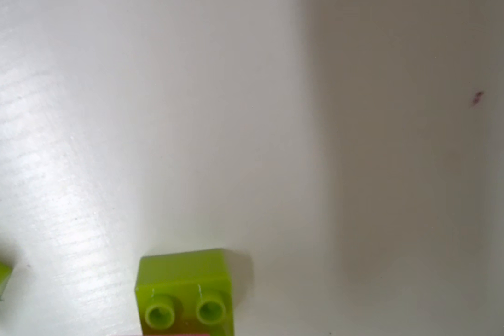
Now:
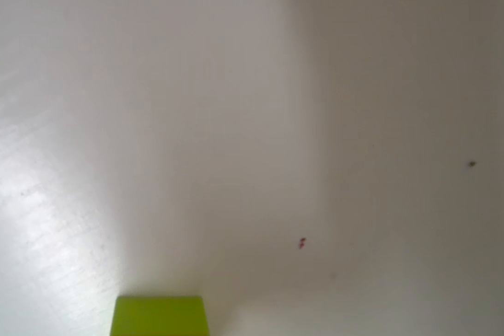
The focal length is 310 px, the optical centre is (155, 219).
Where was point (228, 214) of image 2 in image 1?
[393, 59]
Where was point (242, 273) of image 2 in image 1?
[387, 138]
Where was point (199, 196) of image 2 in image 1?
[369, 29]
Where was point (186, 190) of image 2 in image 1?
[358, 18]
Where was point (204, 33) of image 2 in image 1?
out of view
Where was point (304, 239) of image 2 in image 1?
[463, 106]
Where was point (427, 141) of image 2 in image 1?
out of view
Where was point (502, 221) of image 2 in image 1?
out of view
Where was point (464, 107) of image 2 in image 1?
out of view
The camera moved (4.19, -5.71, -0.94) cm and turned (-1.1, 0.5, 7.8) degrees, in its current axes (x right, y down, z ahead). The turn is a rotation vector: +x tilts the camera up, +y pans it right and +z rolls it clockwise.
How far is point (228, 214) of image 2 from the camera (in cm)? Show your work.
Match in image 1: (393, 59)
Lens distortion: small, but non-square pixels can throw off triangulation
Depth by eye ≈ 10.6 cm
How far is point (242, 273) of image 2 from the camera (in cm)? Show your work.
Match in image 1: (387, 138)
Lens distortion: small, but non-square pixels can throw off triangulation
Depth by eye ≈ 11.6 cm
